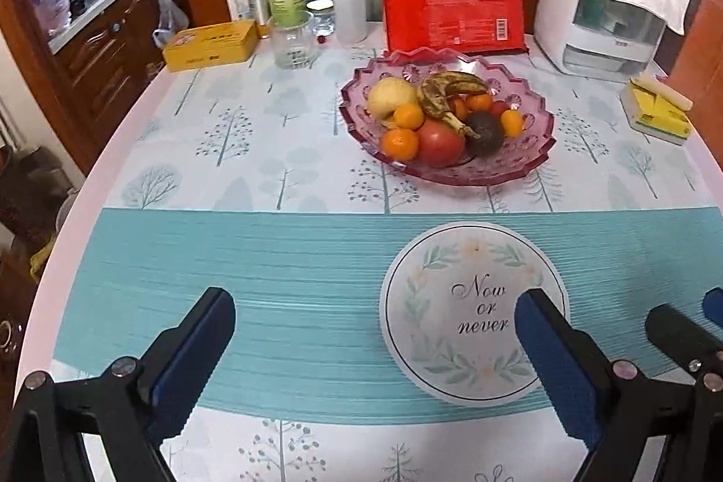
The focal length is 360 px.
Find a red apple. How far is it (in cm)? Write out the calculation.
Location: (440, 142)
Endpoints: (417, 131), (458, 159)
Apparent size = sqrt((458 - 417)^2 + (159 - 131)^2) = 50 px
Actual size ≈ 6.1 cm
Depth = focal length * actual size / apparent size = 360 * 6.1 / 50 = 43.9 cm
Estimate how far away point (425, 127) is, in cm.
42.0
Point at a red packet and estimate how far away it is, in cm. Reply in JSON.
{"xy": [454, 9], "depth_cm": 56.2}
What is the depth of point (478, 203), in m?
0.426
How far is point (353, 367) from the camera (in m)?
0.308
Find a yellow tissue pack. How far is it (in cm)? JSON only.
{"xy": [657, 112], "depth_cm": 48.6}
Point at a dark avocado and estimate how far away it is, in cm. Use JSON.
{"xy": [484, 135], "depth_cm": 43.0}
